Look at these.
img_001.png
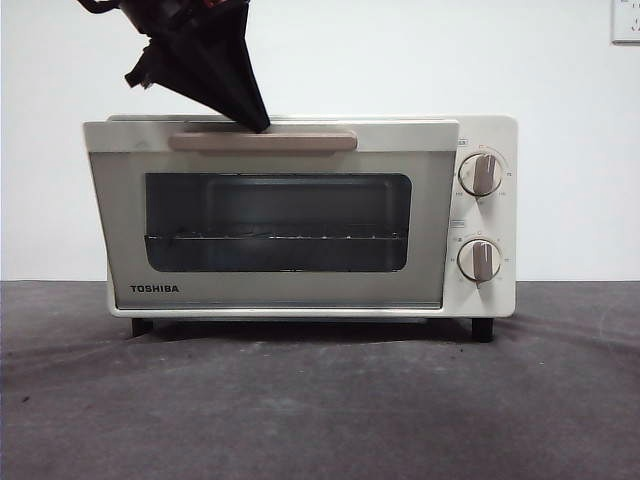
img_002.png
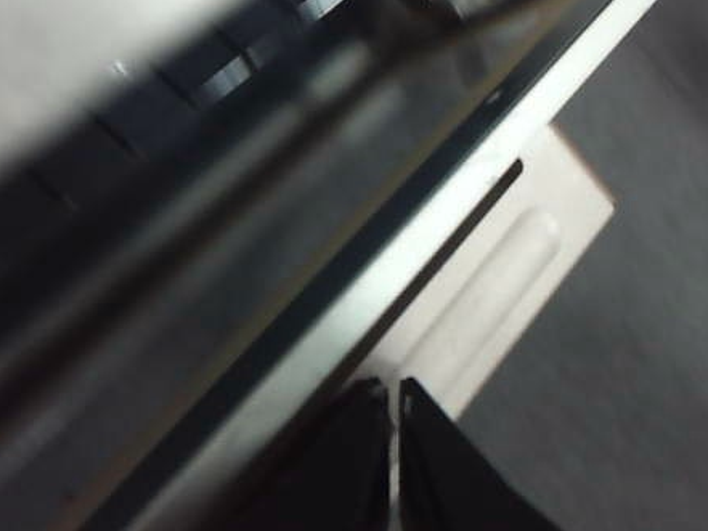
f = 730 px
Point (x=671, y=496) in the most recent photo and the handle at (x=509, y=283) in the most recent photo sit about 23.2 cm from each other.
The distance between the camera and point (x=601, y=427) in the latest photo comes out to 31.8 cm.
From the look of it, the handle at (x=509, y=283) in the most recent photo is 13.6 cm from the camera.
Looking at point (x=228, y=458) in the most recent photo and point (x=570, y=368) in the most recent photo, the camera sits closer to point (x=228, y=458) in the most recent photo.
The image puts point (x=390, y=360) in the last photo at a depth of 11.9 cm.
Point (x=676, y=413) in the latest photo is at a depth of 32.6 cm.
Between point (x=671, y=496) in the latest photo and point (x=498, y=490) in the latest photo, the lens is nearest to point (x=498, y=490) in the latest photo.
